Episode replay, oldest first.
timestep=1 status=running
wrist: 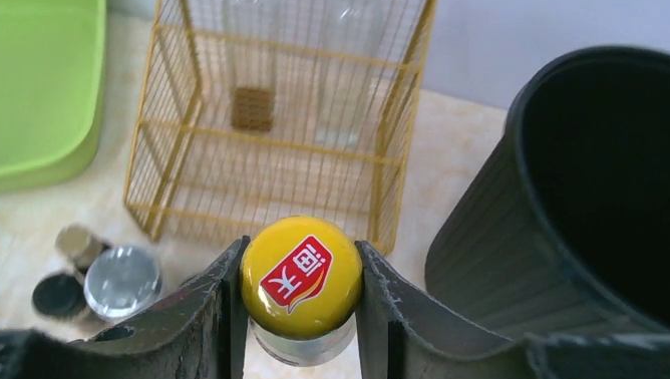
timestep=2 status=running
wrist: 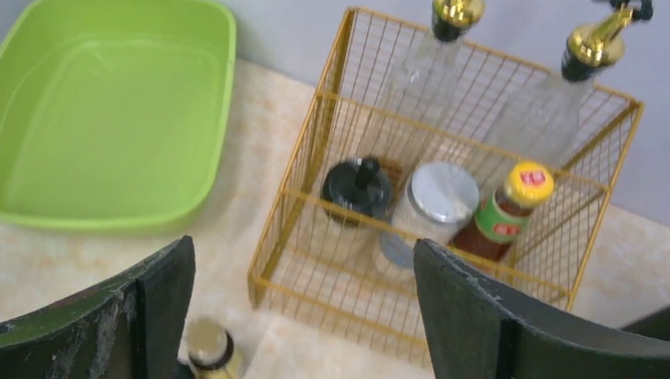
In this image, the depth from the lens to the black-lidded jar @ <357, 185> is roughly 0.380m.
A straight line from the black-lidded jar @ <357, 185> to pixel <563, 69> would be 0.178m long.
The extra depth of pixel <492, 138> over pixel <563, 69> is 0.070m.
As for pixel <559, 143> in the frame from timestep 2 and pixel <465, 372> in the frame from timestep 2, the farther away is pixel <559, 143> in the frame from timestep 2.
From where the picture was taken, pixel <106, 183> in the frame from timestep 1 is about 0.526m away.
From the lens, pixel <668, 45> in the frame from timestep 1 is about 0.532m away.
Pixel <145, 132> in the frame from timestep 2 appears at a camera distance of 0.559m.
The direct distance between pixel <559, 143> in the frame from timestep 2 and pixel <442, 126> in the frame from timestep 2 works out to 0.090m.
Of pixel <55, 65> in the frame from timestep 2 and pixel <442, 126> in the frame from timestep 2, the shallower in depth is pixel <442, 126> in the frame from timestep 2.
